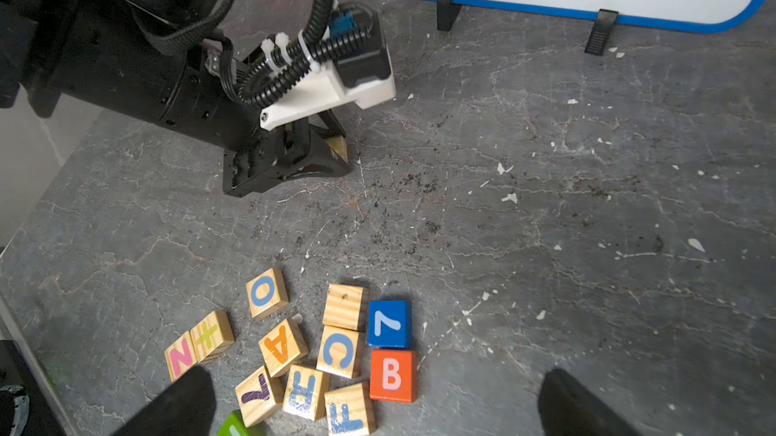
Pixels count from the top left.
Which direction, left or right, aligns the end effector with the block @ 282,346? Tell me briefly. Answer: Pretty sure it's left.
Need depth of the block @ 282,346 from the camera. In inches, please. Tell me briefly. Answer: That's 10.6 inches.
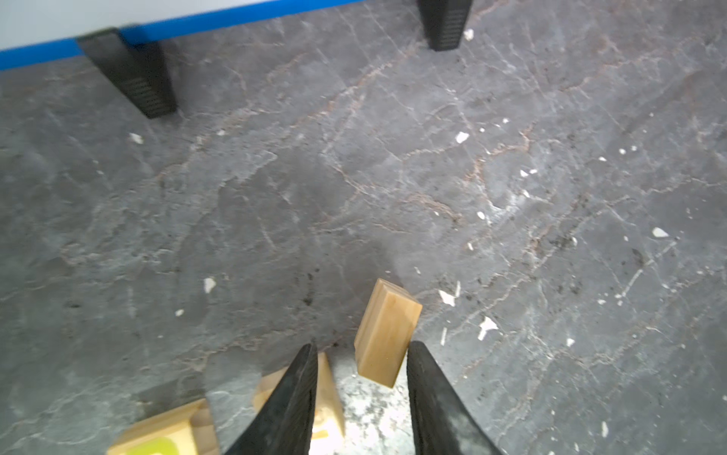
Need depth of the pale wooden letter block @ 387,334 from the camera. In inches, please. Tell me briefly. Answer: That's 3.6 inches.
